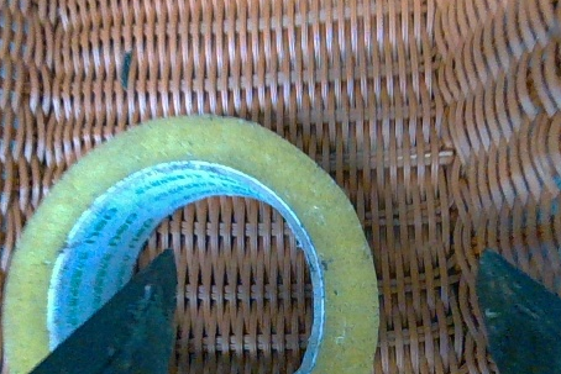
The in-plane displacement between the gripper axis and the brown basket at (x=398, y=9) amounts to 1.6 inches right and 0.8 inches up.
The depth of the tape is 5.9 inches.
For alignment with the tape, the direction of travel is left.
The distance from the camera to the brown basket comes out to 8.0 inches.
